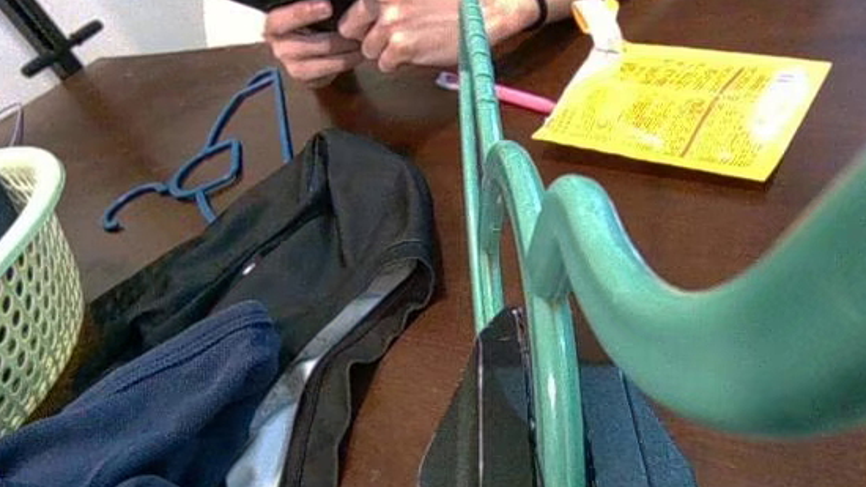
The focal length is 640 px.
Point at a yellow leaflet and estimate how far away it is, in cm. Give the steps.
Location: (685, 106)
Edges: (573, 81), (799, 123)
Apparent size = √((799 − 573)² + (123 − 81)²) = 230 px
Real size ≈ 13.7 cm
Distance from the camera = focal length × real size ÷ apparent size = 640 × 13.7 ÷ 230 = 38.1 cm
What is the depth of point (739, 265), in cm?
27.8
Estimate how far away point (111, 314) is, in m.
0.395
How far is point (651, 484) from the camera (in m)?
0.068
